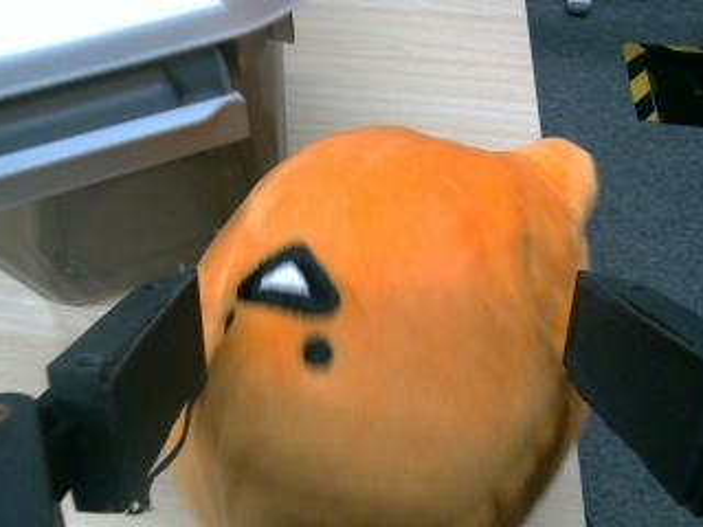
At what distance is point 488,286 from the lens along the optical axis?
4.48 inches

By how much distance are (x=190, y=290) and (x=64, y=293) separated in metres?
0.152

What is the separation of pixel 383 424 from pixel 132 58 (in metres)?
0.104

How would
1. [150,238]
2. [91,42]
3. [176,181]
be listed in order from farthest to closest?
[150,238]
[176,181]
[91,42]

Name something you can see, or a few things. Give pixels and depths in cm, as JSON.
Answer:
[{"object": "toy", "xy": [394, 339], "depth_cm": 9.3}, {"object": "box", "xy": [84, 143], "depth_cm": 11.6}]

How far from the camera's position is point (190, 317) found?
86 millimetres

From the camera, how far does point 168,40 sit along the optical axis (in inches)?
4.60

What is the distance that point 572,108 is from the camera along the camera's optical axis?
120.0 cm

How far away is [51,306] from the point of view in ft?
0.719

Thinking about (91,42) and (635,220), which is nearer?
(91,42)

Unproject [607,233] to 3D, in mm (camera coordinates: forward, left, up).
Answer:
(988, -525, 61)

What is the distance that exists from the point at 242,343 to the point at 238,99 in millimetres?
65

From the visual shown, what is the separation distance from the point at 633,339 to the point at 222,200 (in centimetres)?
14.5

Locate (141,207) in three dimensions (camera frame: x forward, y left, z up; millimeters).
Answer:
(168, 75, 20)

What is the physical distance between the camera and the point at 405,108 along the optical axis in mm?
292

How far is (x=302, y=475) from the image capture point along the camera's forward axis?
0.089 metres

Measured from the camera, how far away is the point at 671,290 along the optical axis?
0.912 metres

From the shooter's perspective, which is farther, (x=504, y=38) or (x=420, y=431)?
(x=504, y=38)
